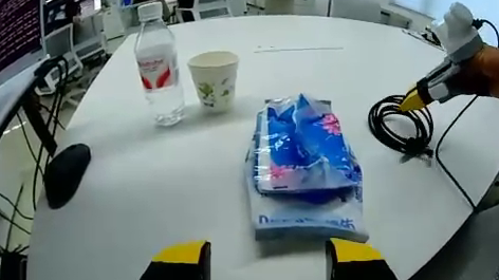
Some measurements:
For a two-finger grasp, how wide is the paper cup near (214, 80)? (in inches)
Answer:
2.3 in
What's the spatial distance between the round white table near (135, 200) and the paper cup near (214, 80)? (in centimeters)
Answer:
18.3 cm
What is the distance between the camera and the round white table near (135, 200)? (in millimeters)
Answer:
208 mm
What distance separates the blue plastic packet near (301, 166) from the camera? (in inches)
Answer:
8.7 in
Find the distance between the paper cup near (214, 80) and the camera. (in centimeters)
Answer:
28.9 cm
